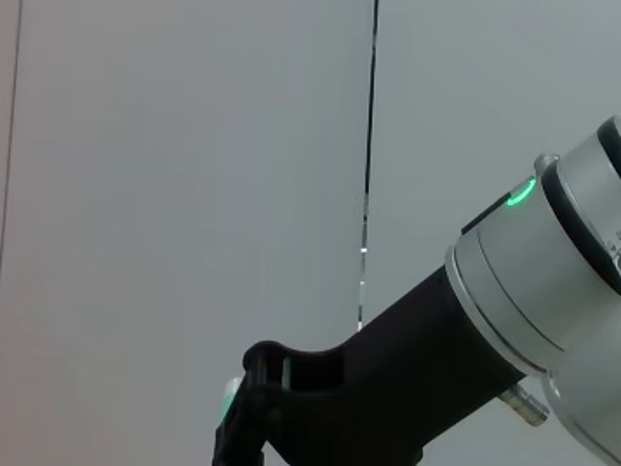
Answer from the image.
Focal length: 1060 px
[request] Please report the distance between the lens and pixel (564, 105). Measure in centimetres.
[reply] about 89.8cm
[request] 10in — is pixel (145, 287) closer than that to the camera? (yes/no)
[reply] no
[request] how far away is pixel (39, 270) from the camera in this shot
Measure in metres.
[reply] about 0.656m
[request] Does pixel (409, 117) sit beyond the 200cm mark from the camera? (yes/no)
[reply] no
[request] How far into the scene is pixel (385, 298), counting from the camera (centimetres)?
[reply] about 95.4cm
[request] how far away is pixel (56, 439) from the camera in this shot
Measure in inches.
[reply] about 26.1in
